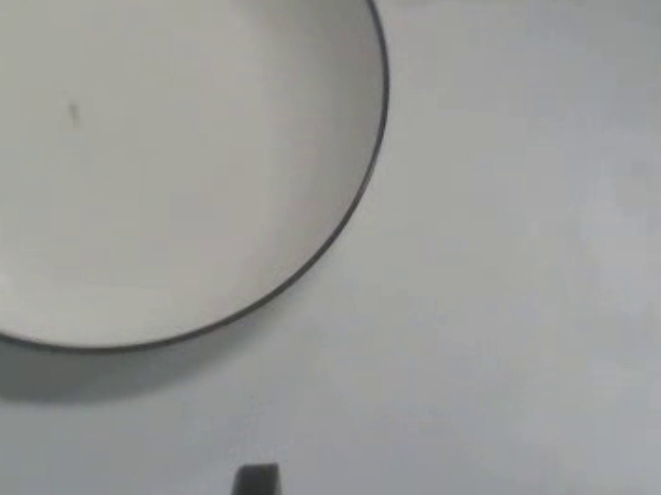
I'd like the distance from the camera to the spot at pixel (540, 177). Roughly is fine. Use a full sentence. In this image, the depth of the spot at pixel (540, 177) is roughly 0.40 m.
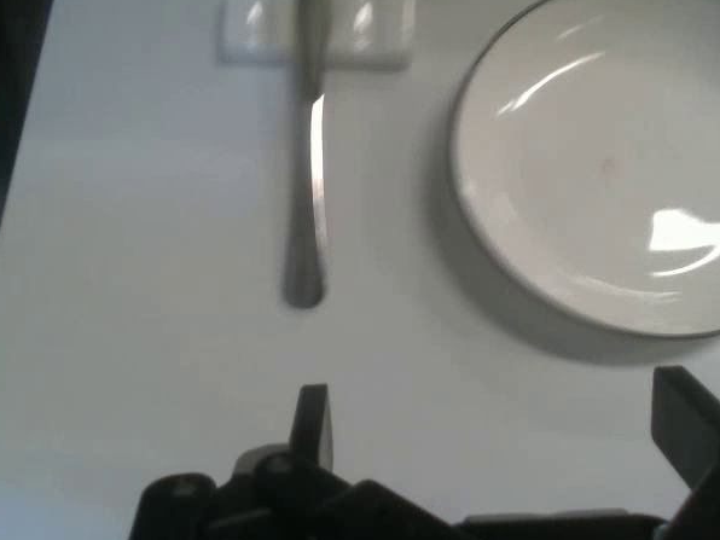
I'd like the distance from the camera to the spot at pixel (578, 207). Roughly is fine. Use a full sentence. In this image, the depth of the spot at pixel (578, 207) is roughly 0.36 m.
